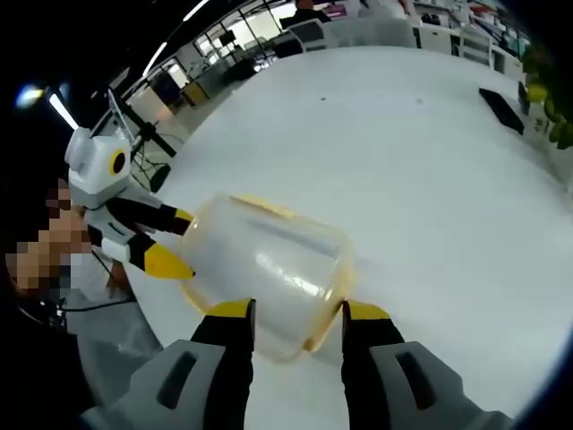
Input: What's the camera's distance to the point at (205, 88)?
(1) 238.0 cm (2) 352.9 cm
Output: 2
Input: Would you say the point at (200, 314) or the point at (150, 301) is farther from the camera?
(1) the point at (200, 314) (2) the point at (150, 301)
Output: 2
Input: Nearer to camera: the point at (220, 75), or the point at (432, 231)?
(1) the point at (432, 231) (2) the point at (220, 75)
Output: 1
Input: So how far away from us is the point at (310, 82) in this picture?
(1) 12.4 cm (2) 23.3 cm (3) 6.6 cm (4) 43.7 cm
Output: 4
